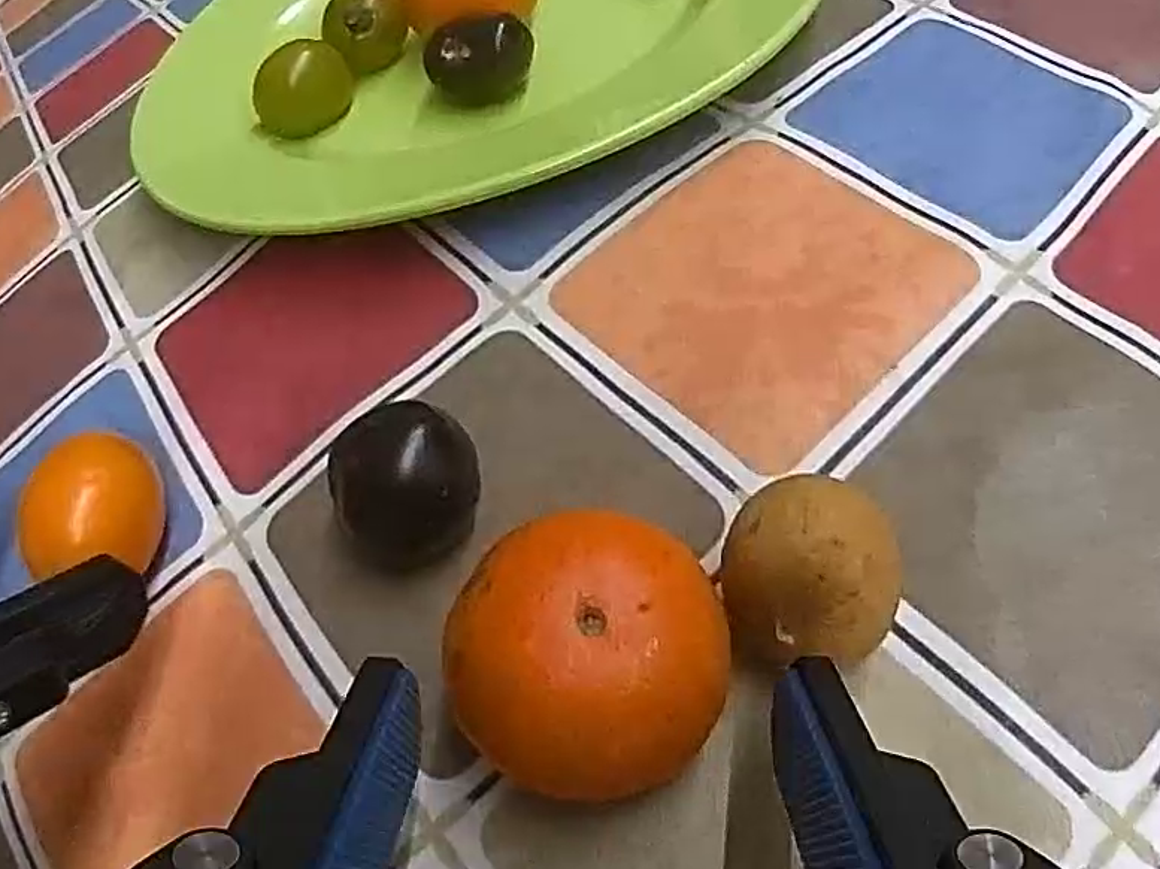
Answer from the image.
I'm wondering whether the dark plum is less wide than 3.8cm.
A: Yes
B: No
A
Which is the far one, the dark plum or the brown round fruit?
A: the brown round fruit
B: the dark plum
B
